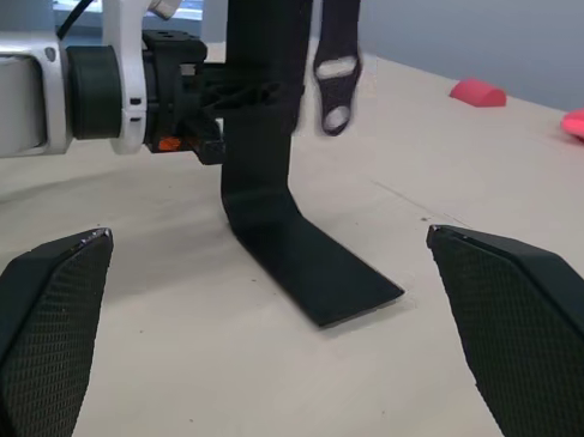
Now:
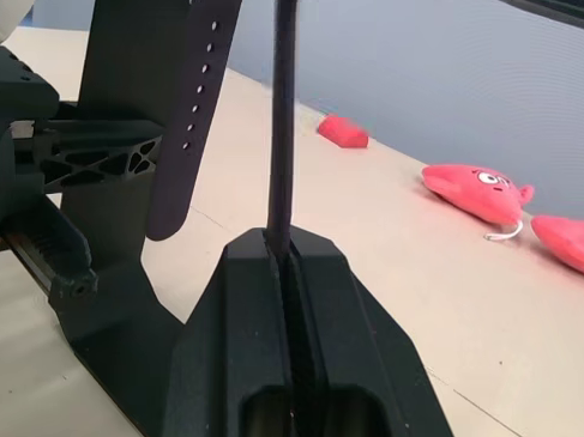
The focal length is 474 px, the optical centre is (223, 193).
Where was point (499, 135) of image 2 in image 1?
out of view
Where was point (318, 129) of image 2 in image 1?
[451, 93]
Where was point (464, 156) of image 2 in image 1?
out of view
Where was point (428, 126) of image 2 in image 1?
out of view
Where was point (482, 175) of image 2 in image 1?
out of view
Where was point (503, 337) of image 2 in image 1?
out of view
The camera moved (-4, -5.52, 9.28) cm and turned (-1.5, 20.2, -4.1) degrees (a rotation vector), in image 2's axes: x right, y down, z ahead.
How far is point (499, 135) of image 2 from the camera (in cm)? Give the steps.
Match in image 1: out of view, so can't triangulate
Depth ≈ 64.7 cm
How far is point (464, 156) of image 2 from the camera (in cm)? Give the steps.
Match in image 1: out of view, so can't triangulate
Depth ≈ 67.7 cm
